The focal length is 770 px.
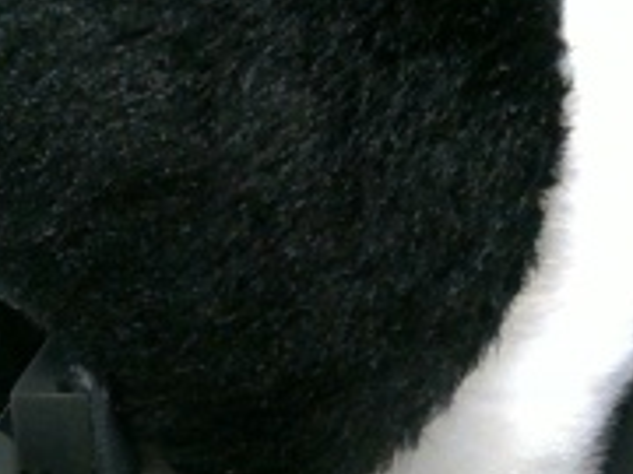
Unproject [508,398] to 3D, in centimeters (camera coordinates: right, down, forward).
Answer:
(1.9, 1.6, 7.6)

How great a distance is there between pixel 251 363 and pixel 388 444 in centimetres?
1.6

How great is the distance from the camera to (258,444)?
0.228 feet

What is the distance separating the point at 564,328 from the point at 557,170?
1.7 centimetres

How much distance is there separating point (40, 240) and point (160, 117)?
14 millimetres

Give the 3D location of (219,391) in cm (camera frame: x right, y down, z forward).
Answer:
(-0.9, 1.4, 6.8)

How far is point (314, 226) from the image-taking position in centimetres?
7.2

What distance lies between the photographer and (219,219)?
0.208 ft

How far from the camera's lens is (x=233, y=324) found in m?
0.074

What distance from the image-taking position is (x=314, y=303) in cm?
7.5

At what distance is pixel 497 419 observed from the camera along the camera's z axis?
0.251 feet

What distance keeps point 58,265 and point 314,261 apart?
0.024m

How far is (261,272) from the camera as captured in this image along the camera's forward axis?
7.3 centimetres

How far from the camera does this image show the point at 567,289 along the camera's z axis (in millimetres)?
70

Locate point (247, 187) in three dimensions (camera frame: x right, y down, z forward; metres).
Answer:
(-0.006, -0.004, 0.066)

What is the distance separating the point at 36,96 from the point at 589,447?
66 mm

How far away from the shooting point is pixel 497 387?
7.5 cm

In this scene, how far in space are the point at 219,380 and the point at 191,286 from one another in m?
0.012
